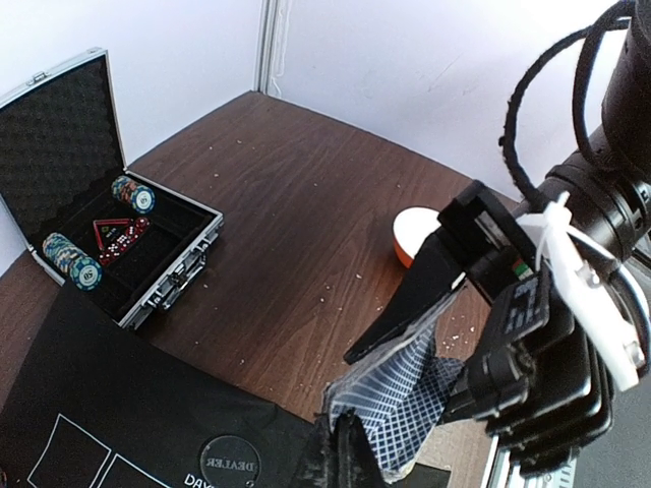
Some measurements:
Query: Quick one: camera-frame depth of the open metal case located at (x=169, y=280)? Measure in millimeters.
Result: 374 millimeters
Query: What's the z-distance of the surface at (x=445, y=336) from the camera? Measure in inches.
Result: 17.1 inches
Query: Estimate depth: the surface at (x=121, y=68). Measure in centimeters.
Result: 41.5 centimeters
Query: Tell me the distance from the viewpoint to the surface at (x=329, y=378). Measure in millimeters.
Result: 371 millimeters
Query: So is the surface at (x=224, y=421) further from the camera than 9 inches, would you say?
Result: Yes
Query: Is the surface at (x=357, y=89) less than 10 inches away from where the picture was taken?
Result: No
